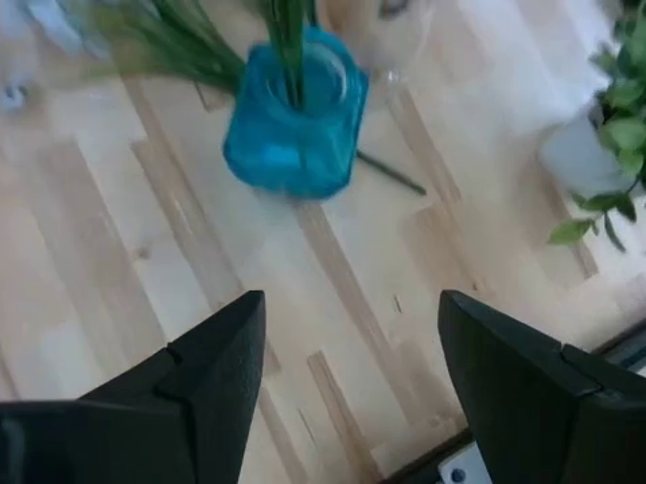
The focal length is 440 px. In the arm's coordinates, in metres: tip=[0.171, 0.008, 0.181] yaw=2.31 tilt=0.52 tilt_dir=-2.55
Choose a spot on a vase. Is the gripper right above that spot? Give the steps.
Vase: at (295, 113)
Spot straight below the gripper: (313, 307)
Gap right in the picture ≈ -0.017 m
Gap up in the picture ≈ 0.090 m
Picture right, in the arm's axes = (cos(yaw), sin(yaw)) = (cos(2.31), sin(2.31)) = (-0.674, 0.739)
Picture up, in the arm's axes = (-sin(yaw), cos(yaw)) = (-0.739, -0.674)
Move = gap right * picture right + gap up * picture up = -0.017 * (-0.674, 0.739) + 0.090 * (-0.739, -0.674) = (-0.055, -0.073) m
Goal = tip + move = (0.171, 0.008) + (-0.055, -0.073) = (0.116, -0.065) m
Length of the move = sqrt((-0.055)^2 + (-0.073)^2) = 0.091 m
Lined up (within 0.02 m)? 0.091 >= 0.02, so no
